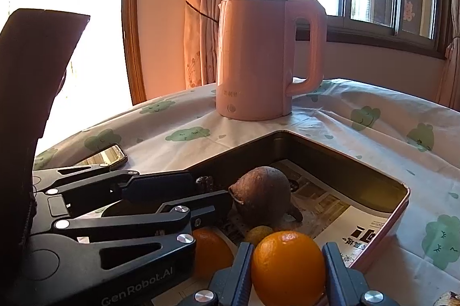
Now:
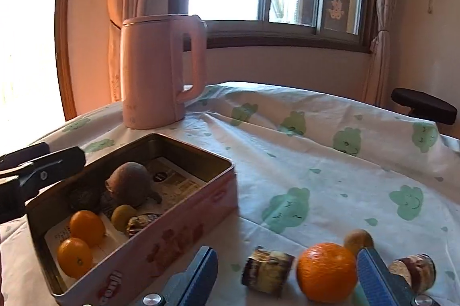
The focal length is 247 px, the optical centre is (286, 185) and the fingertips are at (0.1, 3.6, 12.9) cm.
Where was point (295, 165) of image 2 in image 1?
[435, 187]
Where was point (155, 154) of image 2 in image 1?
[280, 155]
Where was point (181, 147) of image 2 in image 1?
[323, 153]
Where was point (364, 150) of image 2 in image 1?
out of view
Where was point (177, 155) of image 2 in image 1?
[311, 160]
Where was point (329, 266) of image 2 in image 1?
out of view
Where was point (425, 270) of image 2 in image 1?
out of view
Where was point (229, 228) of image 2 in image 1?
[393, 262]
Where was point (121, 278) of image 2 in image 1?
out of view
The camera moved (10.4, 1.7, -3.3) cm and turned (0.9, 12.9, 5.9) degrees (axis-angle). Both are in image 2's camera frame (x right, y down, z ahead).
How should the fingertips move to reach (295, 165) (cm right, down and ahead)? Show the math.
In image 1: (435, 187)
Lens distortion: too large to triangulate
Estimated depth ≈ 32.2 cm
Right of the camera = (x − centre x) × depth ÷ focal length = (295 − 286) × 32.2 ÷ 247 = 1.2 cm
Down from the camera = (y − centre y) × depth ÷ focal length = (165 − 185) × 32.2 ÷ 247 = -2.6 cm
Offset = (right, down, depth) − fingertips = (1.2, -2.6, 32.2) − (0.1, 3.6, 12.9) = (1.1, -6.2, 19.3) cm
Would the fingertips close on that exact spot? no
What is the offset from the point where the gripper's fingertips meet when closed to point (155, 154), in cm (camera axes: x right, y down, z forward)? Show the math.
In image 1: (280, 155)
Lens distortion: too large to triangulate
Estimated depth ≈ 29.8 cm
Right of the camera ≈ -17.6 cm
Down from the camera ≈ -4.1 cm
Offset = (right, down, depth) − fingertips = (-17.6, -4.1, 29.8) − (0.1, 3.6, 12.9) = (-17.7, -7.7, 16.9) cm
Would the fingertips close on that exact spot? no
